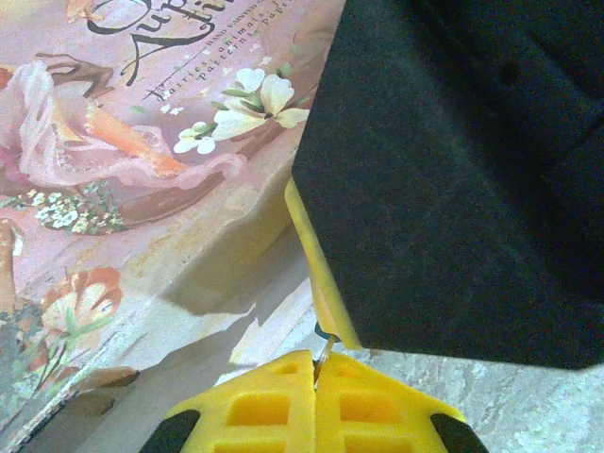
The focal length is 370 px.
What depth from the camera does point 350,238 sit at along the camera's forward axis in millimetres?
66

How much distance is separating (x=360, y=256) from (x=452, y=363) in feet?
0.322

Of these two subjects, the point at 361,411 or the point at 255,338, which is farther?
the point at 255,338

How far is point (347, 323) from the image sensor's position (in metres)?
0.070

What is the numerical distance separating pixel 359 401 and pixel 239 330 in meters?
0.095

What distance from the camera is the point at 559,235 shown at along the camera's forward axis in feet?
0.134

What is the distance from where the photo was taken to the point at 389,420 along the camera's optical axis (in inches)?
2.57

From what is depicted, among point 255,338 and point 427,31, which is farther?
point 255,338

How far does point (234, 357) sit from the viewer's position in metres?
0.153

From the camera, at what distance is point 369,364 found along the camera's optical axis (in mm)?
143

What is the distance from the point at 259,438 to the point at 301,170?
49 millimetres

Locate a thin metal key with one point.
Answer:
[326, 350]

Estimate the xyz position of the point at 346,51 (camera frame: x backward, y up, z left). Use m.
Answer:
(-0.062, 0.030, -0.007)

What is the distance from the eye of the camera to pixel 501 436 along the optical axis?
0.409ft

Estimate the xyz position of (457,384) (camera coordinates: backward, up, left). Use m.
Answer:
(-0.135, -0.058, -0.055)

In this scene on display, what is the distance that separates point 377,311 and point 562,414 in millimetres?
109

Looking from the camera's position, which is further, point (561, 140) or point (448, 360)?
point (448, 360)

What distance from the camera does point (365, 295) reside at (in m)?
0.065
